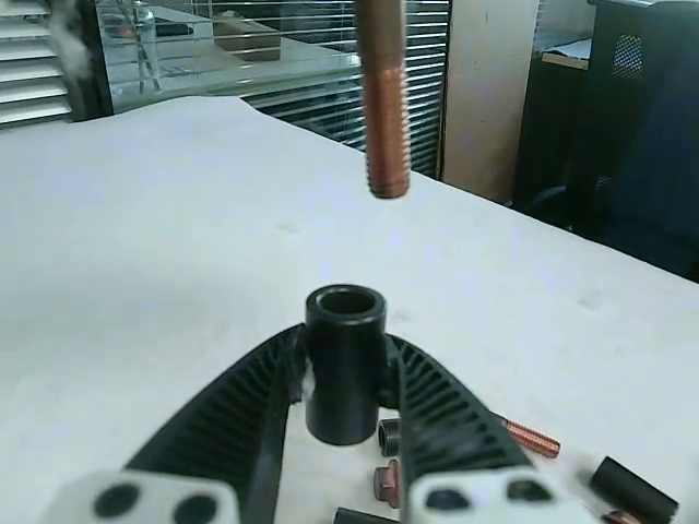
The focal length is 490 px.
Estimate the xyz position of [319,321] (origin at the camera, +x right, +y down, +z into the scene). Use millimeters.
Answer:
(-10, 14, 119)

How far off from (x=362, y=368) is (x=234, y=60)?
93.0 centimetres

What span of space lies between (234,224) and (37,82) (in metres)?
0.422

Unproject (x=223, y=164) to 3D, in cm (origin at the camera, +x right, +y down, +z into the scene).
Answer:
(-14.5, -10.5, 52.8)

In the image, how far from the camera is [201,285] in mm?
342

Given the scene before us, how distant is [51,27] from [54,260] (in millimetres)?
456

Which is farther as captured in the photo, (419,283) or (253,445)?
(419,283)

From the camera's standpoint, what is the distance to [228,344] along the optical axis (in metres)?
0.296

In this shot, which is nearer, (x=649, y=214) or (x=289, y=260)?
(x=289, y=260)

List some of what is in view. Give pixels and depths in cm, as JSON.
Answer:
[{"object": "bolt", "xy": [530, 440], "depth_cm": 25.0}, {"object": "black sleeve", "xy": [346, 361], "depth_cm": 12.1}]

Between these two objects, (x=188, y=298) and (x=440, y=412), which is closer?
(x=440, y=412)

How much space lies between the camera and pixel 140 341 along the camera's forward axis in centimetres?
29.3

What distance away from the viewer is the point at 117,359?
0.916 feet

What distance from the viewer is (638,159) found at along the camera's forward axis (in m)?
0.550

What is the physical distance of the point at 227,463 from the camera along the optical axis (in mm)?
85

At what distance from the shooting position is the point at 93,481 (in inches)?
2.96

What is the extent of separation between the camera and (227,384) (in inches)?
4.21

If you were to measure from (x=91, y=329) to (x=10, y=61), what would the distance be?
20.41 inches
